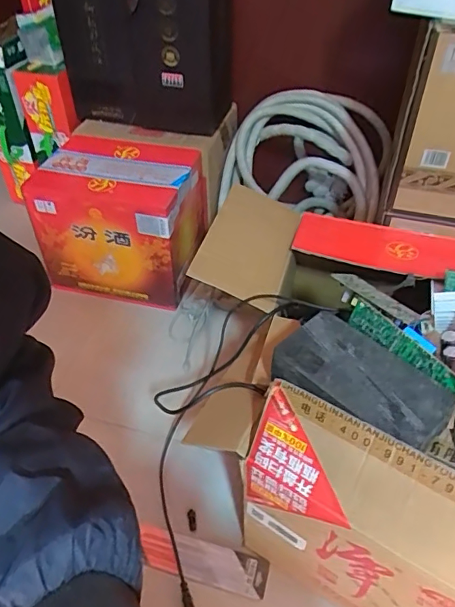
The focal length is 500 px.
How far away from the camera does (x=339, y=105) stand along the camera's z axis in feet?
3.779

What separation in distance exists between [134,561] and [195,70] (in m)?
1.030

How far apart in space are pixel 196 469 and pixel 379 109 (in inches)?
33.78

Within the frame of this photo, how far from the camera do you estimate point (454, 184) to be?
0.844 m

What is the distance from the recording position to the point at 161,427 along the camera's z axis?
967 millimetres

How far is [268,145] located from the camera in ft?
4.377

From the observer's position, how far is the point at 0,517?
0.805 feet

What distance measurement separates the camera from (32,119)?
3.879ft

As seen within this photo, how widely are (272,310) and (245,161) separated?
1.834 feet

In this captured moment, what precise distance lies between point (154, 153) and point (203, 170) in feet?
0.398

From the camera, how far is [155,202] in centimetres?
98.1

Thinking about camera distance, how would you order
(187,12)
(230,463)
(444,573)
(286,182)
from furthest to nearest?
(286,182), (187,12), (230,463), (444,573)

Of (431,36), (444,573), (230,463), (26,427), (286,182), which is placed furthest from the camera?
(286,182)

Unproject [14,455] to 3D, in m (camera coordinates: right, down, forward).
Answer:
(-0.113, 0.080, 0.266)

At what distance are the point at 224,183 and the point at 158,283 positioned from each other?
1.085ft

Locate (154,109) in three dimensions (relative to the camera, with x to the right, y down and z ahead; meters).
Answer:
(-0.168, -0.444, 1.128)

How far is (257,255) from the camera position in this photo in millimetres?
816

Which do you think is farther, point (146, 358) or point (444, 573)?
point (146, 358)

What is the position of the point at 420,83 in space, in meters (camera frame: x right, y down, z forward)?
(0.318, -0.362, 0.813)

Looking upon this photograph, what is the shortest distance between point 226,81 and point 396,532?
3.164ft

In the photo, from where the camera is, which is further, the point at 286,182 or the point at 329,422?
the point at 286,182

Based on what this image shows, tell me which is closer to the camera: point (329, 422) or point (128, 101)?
point (329, 422)

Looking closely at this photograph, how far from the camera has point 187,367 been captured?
1.045m
